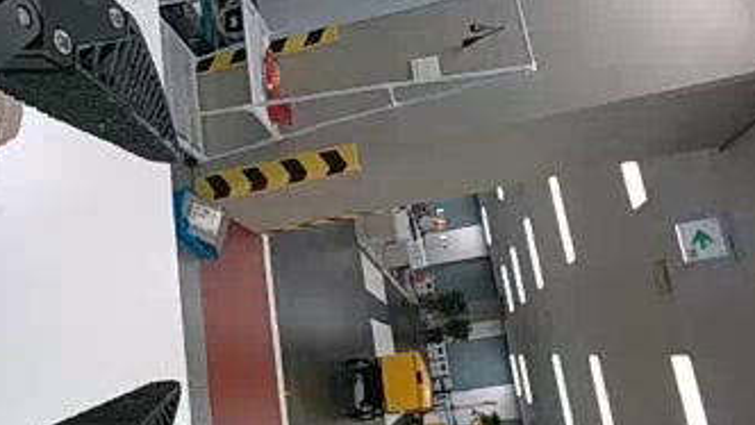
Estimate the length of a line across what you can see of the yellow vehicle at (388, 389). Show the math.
Physical size ≈ 51.3 cm
Edges: (384, 357), (392, 411)
Size in pixels = sqrt((392 - 384)^2 + (411 - 357)^2) = 55 px
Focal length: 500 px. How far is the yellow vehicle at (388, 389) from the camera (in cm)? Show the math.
Depth = focal length * physical size / size in pixels = 500 * 51.3 / 55 = 466.4 cm
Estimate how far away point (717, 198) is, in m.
2.826
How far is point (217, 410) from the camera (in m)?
2.237
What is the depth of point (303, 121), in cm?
224.2
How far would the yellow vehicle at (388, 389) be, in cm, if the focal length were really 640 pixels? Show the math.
Depth = focal length * physical size / size in pixels = 640 * 51.3 / 55 = 596.9 cm
